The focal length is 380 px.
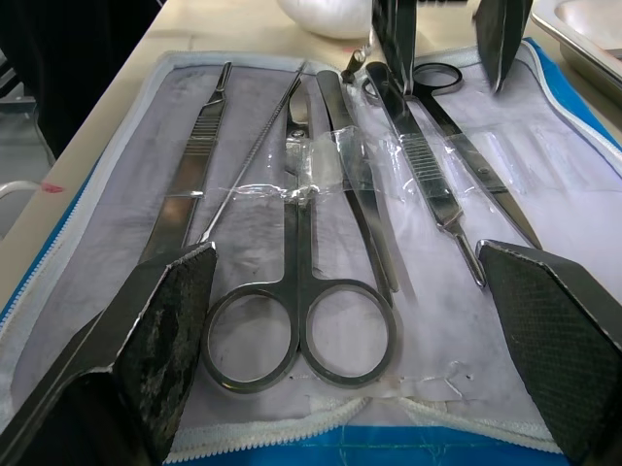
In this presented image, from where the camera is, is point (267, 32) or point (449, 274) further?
point (267, 32)

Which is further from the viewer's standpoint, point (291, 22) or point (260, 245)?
point (291, 22)

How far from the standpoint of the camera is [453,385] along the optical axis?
0.082m

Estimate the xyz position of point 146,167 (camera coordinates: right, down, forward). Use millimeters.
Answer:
(-55, -21, 126)

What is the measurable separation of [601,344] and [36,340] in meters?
0.107

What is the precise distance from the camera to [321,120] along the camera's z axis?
14.8 cm

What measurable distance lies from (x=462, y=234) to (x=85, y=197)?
111 mm

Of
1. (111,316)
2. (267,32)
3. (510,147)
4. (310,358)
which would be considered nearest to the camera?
(111,316)

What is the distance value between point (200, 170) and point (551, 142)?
4.91 inches

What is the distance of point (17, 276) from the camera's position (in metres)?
0.093

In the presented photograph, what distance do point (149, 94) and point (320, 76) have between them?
0.073 metres

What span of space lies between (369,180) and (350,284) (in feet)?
0.132

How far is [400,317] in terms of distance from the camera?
0.304 feet

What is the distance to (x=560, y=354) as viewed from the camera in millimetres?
67

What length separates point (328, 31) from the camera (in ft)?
0.716

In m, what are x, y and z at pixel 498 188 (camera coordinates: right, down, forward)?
(0.060, -0.013, 0.121)

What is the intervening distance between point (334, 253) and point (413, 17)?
119 mm

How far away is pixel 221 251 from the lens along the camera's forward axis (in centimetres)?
10.6

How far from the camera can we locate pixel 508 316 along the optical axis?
0.087 m

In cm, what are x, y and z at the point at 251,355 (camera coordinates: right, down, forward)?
(-1.4, 2.9, 8.8)

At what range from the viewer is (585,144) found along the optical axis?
13.4cm

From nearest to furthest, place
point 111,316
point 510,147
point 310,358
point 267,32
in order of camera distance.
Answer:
point 111,316 → point 310,358 → point 510,147 → point 267,32

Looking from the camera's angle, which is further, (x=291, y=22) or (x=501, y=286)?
(x=291, y=22)
